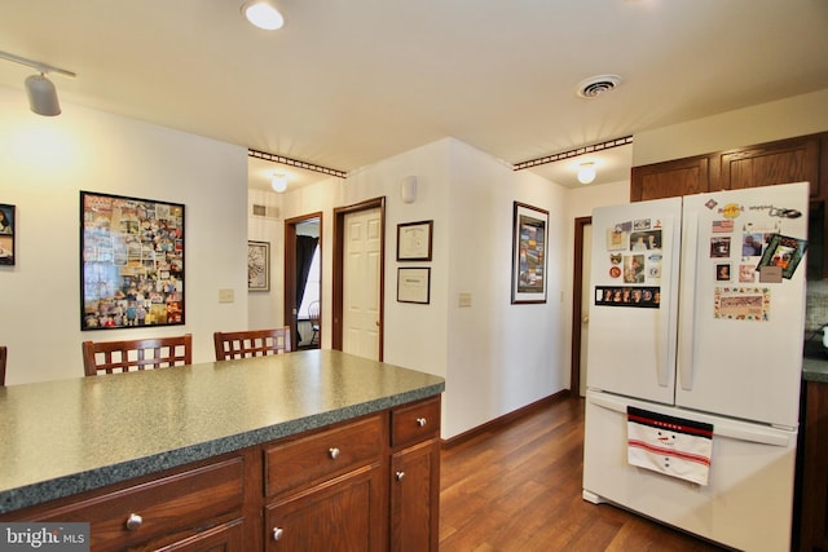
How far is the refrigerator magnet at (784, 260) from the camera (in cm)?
173.6
